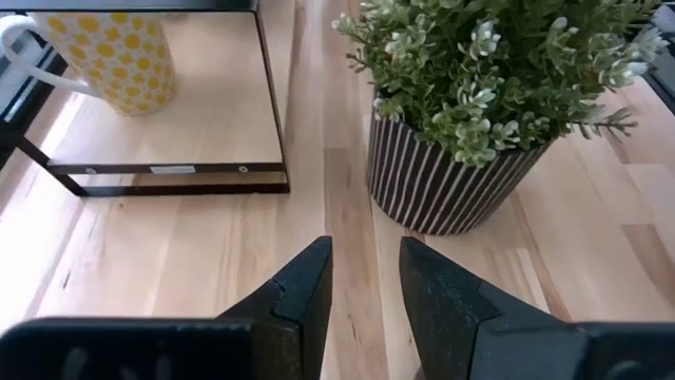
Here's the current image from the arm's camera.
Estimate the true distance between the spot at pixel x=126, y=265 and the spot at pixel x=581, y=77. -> approximately 33.8 centimeters
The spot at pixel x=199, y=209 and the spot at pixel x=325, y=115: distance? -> approximately 16.8 centimeters
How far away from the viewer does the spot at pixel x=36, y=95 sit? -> approximately 38.6 centimeters
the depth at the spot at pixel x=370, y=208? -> approximately 31.9 centimeters
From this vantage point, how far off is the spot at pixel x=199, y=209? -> approximately 31.6 centimeters
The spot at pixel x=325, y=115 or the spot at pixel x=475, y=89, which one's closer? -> the spot at pixel x=475, y=89
